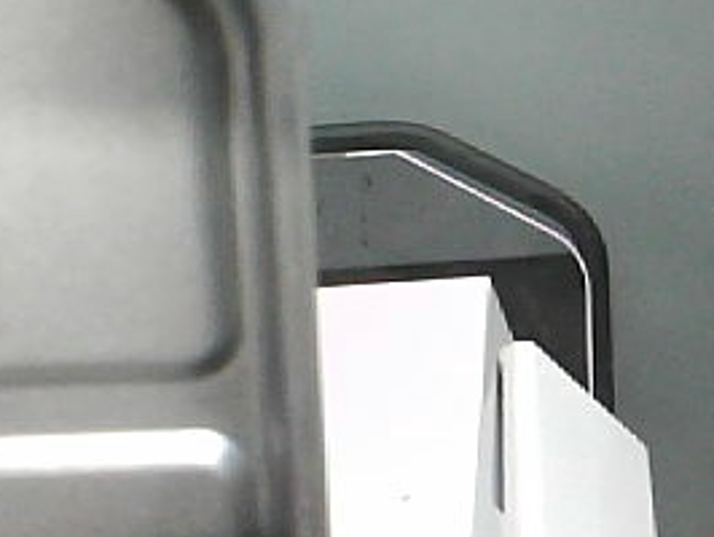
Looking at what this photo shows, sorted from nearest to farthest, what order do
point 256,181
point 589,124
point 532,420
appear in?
1. point 256,181
2. point 532,420
3. point 589,124

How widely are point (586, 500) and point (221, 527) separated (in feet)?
1.774

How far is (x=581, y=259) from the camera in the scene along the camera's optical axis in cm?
83.5

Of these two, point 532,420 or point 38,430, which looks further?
point 532,420

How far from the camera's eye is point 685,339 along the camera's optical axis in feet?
3.441

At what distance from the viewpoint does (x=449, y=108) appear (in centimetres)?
101.7

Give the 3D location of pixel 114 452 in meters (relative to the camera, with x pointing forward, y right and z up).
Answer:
(0.126, -0.023, -0.018)

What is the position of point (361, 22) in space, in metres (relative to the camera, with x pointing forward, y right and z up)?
(1.003, 0.003, 0.185)

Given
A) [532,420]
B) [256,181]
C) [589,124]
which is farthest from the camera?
[589,124]

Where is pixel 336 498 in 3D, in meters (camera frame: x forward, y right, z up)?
(0.478, -0.007, -0.083)

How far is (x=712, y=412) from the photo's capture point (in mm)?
1070

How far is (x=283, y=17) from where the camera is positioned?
113 millimetres

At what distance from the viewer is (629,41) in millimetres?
999

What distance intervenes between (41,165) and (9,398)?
2.3cm

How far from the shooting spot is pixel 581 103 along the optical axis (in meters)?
1.013

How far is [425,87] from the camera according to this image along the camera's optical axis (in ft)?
3.329

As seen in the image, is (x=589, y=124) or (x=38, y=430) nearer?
(x=38, y=430)

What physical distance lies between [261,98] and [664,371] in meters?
0.975

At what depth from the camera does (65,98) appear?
0.114 metres

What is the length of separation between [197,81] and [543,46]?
2.992 feet
